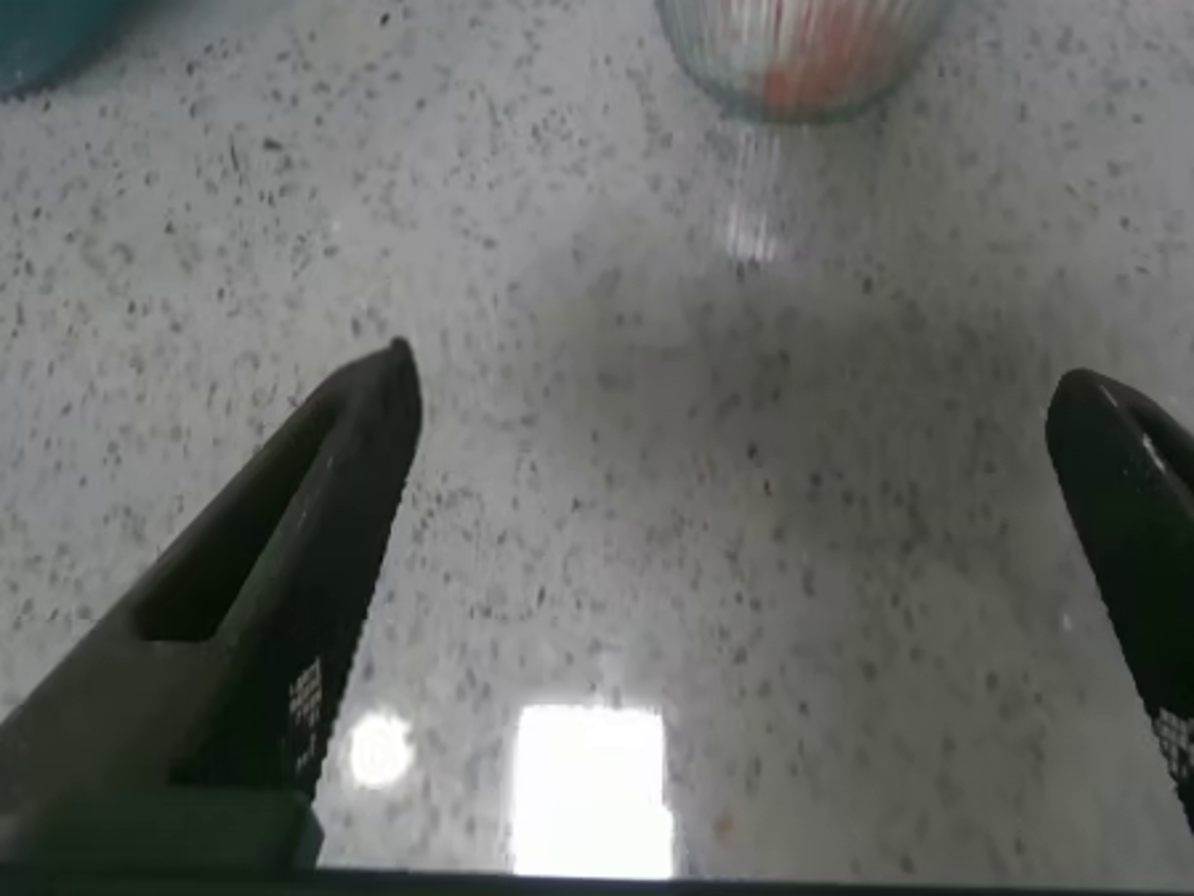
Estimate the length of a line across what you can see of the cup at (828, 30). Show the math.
True size: about 6.1 cm
Endpoints: (663, 30), (932, 30)
Size in the image = 932 - 663 = 269 px
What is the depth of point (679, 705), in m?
0.211
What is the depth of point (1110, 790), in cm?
20.3
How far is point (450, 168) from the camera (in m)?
0.223
